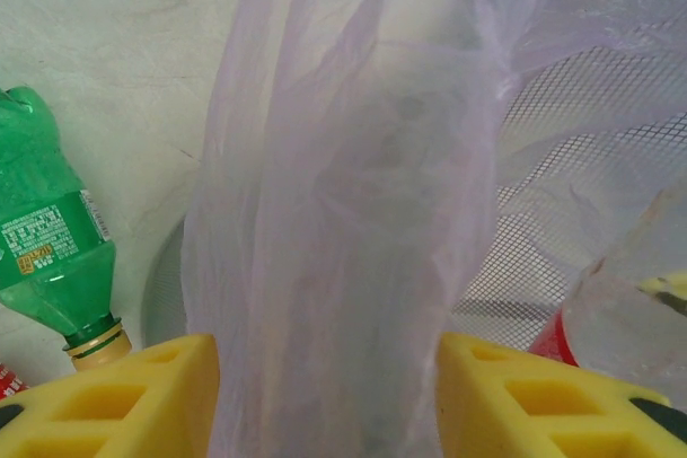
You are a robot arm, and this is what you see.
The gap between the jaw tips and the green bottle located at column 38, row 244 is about 18.9 cm.
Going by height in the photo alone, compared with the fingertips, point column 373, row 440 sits lower.
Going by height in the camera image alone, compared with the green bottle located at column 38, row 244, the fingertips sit lower.
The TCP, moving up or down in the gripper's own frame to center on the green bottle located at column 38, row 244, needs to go 4.8 cm down.
